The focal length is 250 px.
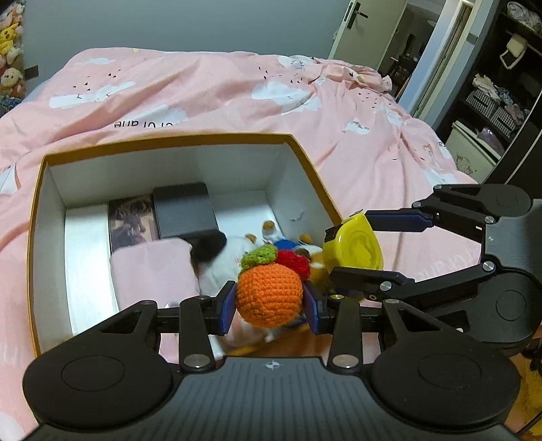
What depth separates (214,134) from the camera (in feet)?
0.85

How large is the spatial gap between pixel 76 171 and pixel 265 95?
1.620ft

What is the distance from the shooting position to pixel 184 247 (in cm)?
23.5

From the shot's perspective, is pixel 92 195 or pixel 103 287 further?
pixel 92 195

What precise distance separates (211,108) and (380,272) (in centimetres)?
48.1

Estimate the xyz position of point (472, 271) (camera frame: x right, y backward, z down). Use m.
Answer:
(0.107, -0.103, 0.025)

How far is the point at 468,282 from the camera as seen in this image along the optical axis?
0.10m

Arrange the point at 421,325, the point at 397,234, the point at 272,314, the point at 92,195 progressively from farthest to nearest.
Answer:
the point at 397,234 > the point at 92,195 > the point at 272,314 > the point at 421,325

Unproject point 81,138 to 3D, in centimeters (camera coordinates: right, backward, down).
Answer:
(-30.8, -30.4, -14.1)

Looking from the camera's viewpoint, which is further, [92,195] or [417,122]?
[417,122]

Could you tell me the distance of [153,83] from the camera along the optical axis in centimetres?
42.3

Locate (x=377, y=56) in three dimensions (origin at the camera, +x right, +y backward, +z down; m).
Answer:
(0.994, -1.832, -1.591)

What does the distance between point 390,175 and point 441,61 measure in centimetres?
319.3

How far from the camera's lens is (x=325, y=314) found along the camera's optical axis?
0.10m

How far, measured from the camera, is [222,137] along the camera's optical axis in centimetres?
26.5

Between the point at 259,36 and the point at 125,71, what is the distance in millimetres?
1454

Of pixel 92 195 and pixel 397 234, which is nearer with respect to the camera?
pixel 92 195

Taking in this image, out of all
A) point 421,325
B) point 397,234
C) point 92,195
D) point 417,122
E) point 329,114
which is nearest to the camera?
point 421,325

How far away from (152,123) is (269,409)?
500 millimetres

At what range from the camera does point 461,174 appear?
1.600 feet

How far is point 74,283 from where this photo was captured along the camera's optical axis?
7.75 inches

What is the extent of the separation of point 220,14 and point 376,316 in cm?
197.1

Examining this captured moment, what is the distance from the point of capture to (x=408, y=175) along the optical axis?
0.37 metres
